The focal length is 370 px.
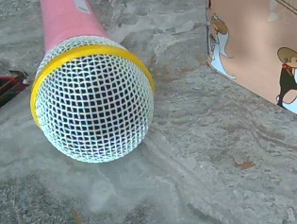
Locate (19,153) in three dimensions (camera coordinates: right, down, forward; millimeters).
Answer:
(-62, 20, 189)

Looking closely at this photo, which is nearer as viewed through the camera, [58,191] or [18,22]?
[58,191]

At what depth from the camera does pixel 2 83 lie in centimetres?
21.2

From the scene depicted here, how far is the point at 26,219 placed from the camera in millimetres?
166

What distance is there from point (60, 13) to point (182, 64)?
0.069 m

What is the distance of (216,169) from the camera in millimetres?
166

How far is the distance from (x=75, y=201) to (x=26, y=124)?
2.19 inches

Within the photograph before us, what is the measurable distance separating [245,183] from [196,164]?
0.96 inches

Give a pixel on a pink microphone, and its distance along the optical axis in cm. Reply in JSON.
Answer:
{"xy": [87, 78], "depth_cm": 14.9}

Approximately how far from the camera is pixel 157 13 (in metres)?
0.242

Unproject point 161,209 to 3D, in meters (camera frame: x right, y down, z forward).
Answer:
(0.006, 0.042, 0.158)

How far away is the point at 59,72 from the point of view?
0.492 feet

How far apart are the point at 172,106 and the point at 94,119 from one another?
5.4 centimetres

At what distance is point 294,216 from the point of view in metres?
0.146

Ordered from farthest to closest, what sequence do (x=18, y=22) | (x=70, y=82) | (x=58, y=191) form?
(x=18, y=22) → (x=58, y=191) → (x=70, y=82)

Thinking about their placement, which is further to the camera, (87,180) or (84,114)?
(87,180)

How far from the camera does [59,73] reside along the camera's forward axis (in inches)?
5.90

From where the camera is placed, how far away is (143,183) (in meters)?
0.167
